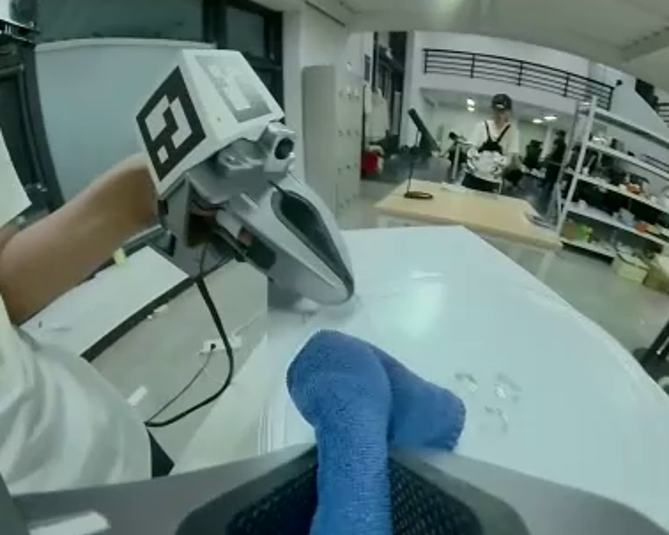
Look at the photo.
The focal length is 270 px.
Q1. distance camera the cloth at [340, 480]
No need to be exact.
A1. About 6 centimeters.

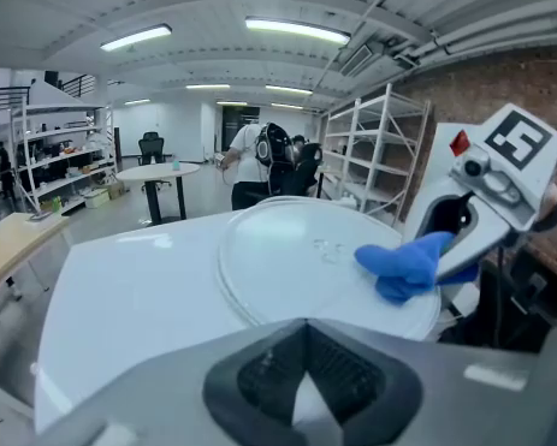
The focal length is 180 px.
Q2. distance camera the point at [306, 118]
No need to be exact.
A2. About 507 centimeters.

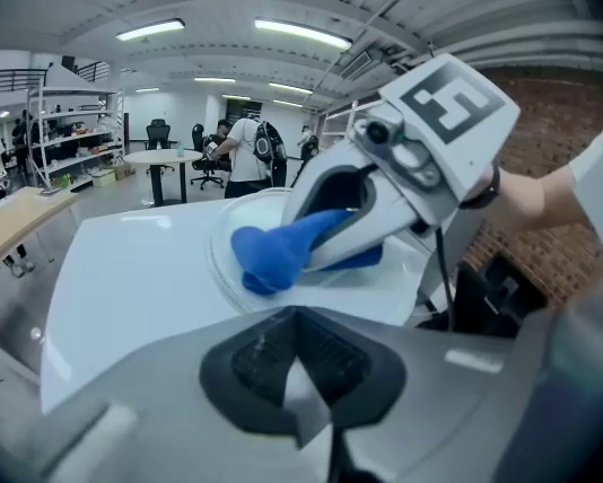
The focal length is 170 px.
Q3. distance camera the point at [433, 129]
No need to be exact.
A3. About 7 centimeters.

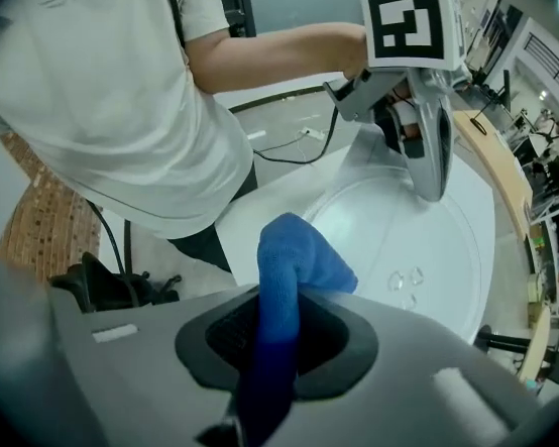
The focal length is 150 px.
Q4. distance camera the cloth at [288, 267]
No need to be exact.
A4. About 9 centimeters.

